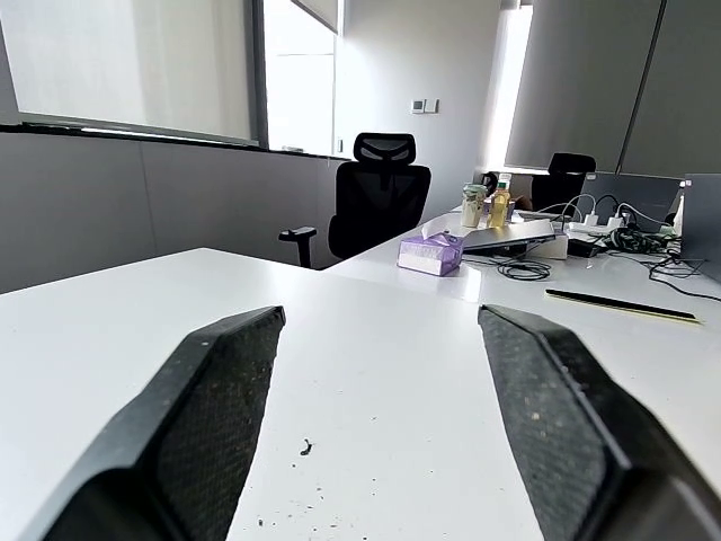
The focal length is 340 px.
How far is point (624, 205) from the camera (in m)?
1.212
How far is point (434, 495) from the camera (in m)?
0.211
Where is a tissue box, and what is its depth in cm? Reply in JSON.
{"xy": [436, 254], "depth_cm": 63.7}
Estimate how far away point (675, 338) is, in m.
0.459
